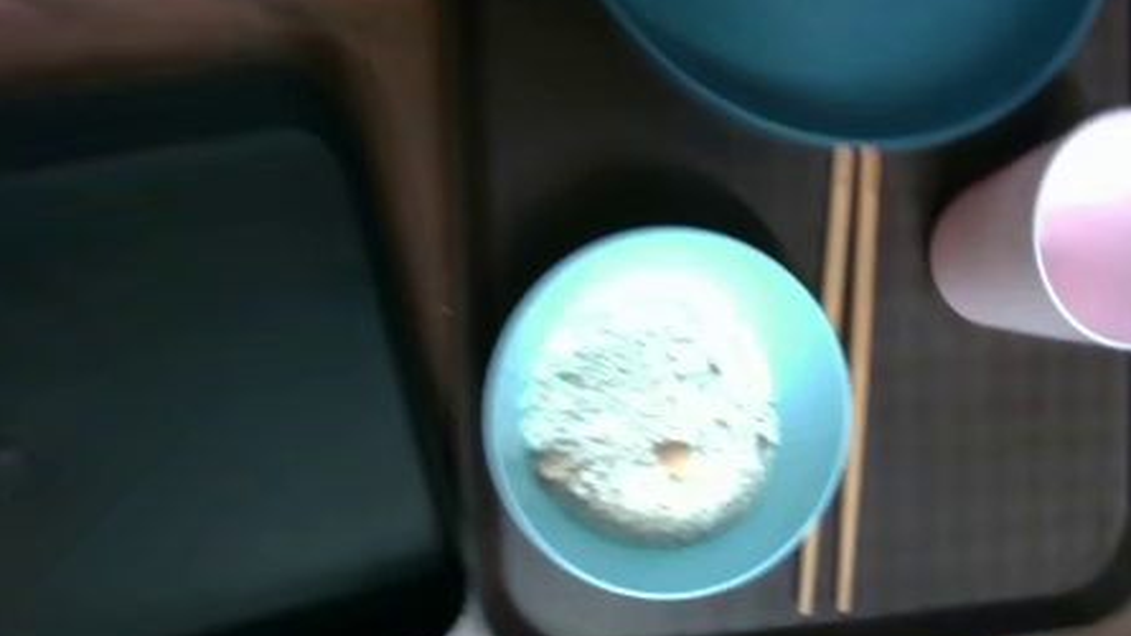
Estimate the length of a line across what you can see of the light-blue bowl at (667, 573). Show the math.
Real span ≈ 12.3 cm
Opposite edges: (667, 227), (667, 599)
Apparent span = 599 − 227 = 372 px
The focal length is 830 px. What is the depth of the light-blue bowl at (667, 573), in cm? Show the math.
Distance from the camera = focal length × real span ÷ apparent span = 830 × 12.3 ÷ 372 = 27.4 cm
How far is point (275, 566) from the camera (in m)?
0.286
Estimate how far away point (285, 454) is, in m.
0.284
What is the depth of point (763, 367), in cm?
30.3
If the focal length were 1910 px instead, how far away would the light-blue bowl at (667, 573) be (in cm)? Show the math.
Distance from the camera = focal length × real span ÷ apparent span = 1910 × 12.3 ÷ 372 = 63.2 cm
